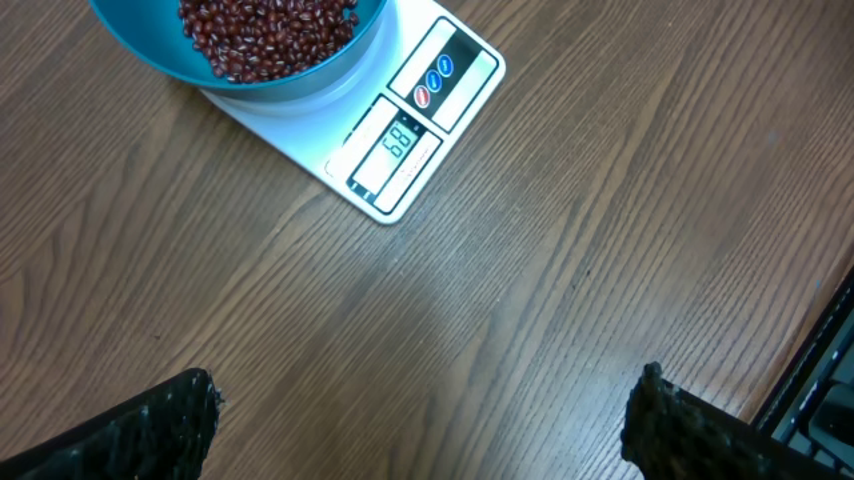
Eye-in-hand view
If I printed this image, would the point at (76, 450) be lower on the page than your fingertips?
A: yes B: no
A
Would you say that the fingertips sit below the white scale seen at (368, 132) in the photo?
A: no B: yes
B
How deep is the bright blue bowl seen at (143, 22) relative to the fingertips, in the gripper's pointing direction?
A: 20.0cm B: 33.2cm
A
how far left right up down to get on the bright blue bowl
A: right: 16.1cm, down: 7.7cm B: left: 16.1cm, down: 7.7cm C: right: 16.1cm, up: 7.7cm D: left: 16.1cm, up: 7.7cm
D
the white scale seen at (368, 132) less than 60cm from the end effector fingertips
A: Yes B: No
A
